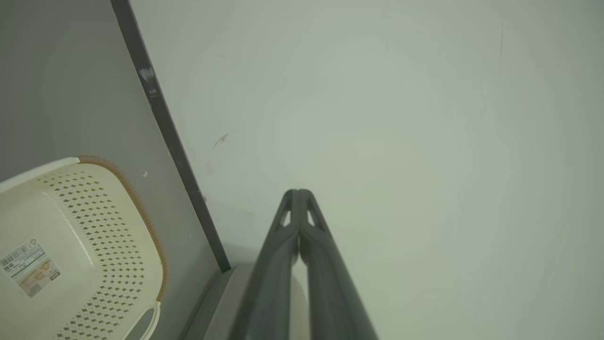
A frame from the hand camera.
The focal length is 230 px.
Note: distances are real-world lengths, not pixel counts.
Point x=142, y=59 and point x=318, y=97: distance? 0.445 m
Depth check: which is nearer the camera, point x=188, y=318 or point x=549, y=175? Point x=549, y=175
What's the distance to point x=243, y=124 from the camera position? 0.604 m
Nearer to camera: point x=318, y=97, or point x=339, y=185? Point x=318, y=97
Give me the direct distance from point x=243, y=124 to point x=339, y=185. 0.304 m
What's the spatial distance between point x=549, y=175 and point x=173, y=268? 0.994 m
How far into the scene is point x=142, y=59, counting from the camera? 0.556 m
